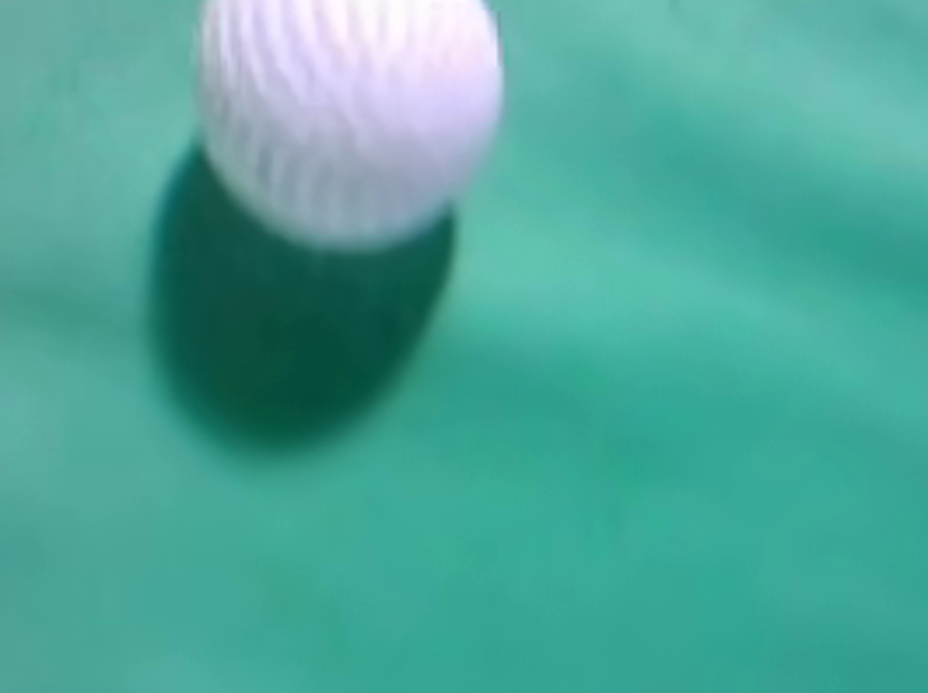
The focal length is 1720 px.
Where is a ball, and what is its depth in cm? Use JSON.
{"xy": [348, 78], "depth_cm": 20.8}
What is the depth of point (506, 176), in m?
0.243
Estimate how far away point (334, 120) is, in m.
0.210
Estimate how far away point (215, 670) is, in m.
0.229
